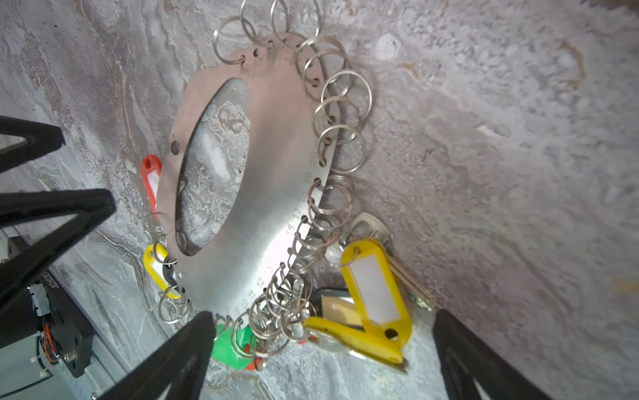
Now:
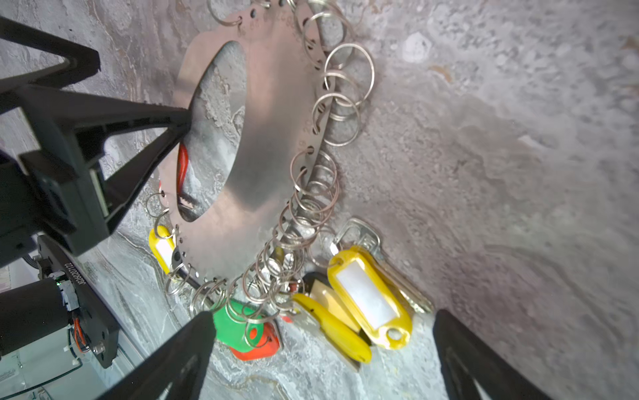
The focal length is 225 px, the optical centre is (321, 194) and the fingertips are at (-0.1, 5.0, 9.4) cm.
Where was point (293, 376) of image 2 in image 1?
[274, 370]
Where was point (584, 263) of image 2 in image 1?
[536, 240]
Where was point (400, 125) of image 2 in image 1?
[374, 117]
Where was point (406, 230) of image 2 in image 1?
[381, 217]
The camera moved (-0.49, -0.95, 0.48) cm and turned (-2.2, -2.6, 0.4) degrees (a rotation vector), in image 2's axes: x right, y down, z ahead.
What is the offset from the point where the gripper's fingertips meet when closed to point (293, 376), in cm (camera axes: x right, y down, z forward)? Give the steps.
Same point in image 1: (274, 370)
Lens distortion: small
Without the rotation = (274, 370) rotated by (2.2, 2.6, -0.4) degrees = (287, 355)
Shift in y = 355 − 376 = -21 px
Pixels from centre = 355 − 194 = 161 px
Depth = (focal length × move down − pixels from centre × move ahead) / shift = (225 × (-0.95) − 161 × 0.48) / (-21) = (-213.75 − 77.28) / (-21) = -291.03 / (-21) = 13.9 cm
Right of the camera ≈ -1.7 cm
Down from the camera ≈ 10.5 cm
Offset = (right, down, depth) − fingertips = (-1.7, 10.5, 13.9) − (-0.1, 5.0, 9.4) = (-1.6, 5.5, 4.5) cm
Would the fingertips close on that exact spot? no
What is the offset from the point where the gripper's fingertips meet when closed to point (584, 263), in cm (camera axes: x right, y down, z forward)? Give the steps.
Same point in image 1: (536, 240)
Lens distortion: small
Without the rotation = (536, 240) rotated by (2.2, 2.6, -0.4) degrees = (555, 231)
Shift in y = 231 − 263 = -32 px
Pixels from centre = 231 − 194 = 37 px
Depth = (focal length × move down − pixels from centre × move ahead) / shift = (225 × (-0.95) − 37 × 0.48) / (-32) = (-213.75 − 17.76) / (-32) = -231.51 / (-32) = 7.2 cm
Right of the camera = (x − centre x) × depth / focal length = (584 − 321) × 7.2 / 225 = 8.4 cm
Down from the camera = (y − centre y) × depth / focal length = (263 − 194) × 7.2 / 225 = 2.2 cm
Offset = (right, down, depth) − fingertips = (8.4, 2.2, 7.2) − (-0.1, 5.0, 9.4) = (8.5, -2.8, -2.2) cm
Would the fingertips close on that exact spot? no
